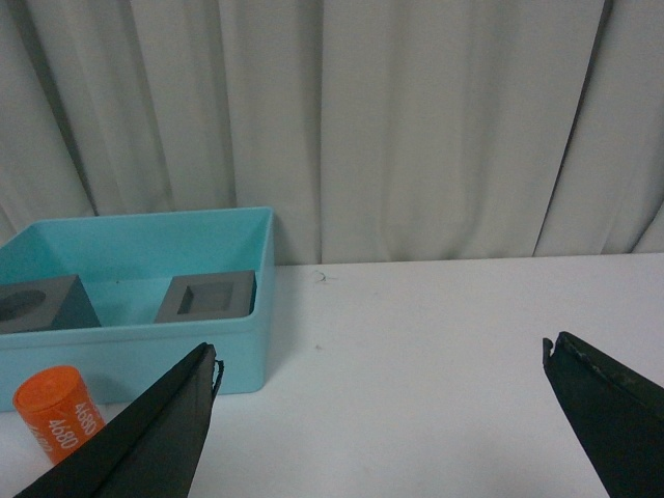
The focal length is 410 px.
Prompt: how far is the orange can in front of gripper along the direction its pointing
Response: 134 millimeters

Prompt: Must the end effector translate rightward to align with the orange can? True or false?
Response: false

